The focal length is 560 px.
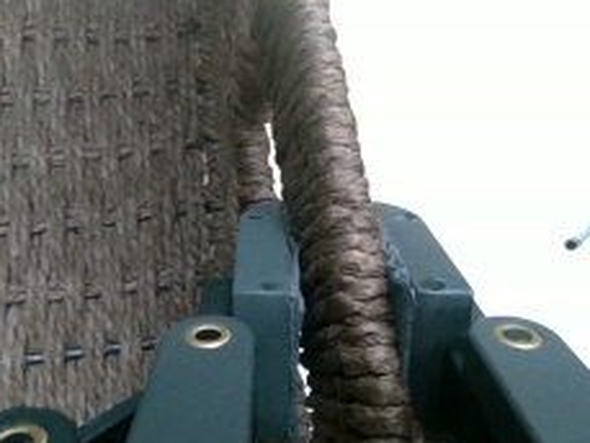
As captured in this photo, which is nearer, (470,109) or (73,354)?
(73,354)

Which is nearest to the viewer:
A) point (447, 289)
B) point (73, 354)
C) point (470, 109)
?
point (447, 289)

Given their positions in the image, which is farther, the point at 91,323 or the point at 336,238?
the point at 91,323

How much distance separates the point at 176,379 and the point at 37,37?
0.195m

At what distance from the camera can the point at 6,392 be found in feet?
0.539

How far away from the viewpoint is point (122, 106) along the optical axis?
21.0 centimetres

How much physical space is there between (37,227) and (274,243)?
0.124 meters

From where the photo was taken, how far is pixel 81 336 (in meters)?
0.174

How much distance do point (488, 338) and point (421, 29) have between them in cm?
21.9

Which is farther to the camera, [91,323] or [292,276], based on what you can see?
[91,323]

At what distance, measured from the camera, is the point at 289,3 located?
0.368 feet

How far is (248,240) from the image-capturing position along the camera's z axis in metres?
0.094

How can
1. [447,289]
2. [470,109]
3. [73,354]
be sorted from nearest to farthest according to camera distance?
[447,289]
[73,354]
[470,109]

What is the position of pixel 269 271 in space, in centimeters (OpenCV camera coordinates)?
(-0.4, 0.8, 8.5)

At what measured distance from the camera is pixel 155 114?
0.211m

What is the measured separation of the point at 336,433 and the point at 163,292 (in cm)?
11.5

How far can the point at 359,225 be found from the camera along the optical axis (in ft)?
0.293

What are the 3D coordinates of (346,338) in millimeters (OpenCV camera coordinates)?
(7, 17, 82)

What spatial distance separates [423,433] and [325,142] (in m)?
0.049

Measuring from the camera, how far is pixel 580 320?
222 mm

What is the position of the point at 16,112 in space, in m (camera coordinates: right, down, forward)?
(-0.102, -0.040, 0.201)

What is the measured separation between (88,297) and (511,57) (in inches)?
8.44

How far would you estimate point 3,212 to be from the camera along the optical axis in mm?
185
